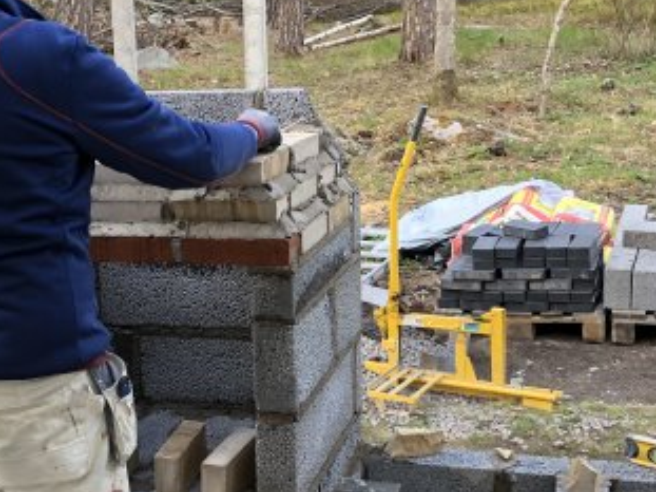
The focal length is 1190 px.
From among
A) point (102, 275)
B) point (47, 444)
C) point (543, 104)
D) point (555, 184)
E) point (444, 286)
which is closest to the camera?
point (47, 444)

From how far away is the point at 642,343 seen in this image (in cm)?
953

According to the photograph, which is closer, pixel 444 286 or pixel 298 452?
pixel 298 452

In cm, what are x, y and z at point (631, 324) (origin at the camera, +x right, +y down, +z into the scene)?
(232, 61, 940)

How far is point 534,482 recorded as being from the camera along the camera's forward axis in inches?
150

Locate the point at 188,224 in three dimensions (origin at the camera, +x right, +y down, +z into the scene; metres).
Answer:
(-0.36, -0.05, 3.07)

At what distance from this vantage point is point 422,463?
3.89m

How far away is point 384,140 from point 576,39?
962cm

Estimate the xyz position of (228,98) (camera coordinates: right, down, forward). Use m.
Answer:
(-0.30, -0.44, 3.58)

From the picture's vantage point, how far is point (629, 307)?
9336 mm

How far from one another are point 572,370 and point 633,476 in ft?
17.0

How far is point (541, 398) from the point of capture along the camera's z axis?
292 inches

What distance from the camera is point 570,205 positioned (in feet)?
35.9

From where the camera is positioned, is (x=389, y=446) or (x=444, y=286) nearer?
(x=389, y=446)

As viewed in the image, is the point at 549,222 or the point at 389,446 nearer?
the point at 389,446

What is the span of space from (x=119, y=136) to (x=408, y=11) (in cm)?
1922

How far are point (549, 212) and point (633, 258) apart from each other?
1.48m

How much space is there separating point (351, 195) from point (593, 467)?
3.73 ft

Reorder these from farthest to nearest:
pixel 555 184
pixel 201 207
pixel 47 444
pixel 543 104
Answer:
1. pixel 543 104
2. pixel 555 184
3. pixel 201 207
4. pixel 47 444

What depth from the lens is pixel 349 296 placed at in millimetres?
3825

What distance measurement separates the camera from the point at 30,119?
7.57 ft

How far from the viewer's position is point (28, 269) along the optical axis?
240 centimetres

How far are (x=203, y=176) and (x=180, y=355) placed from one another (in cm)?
132
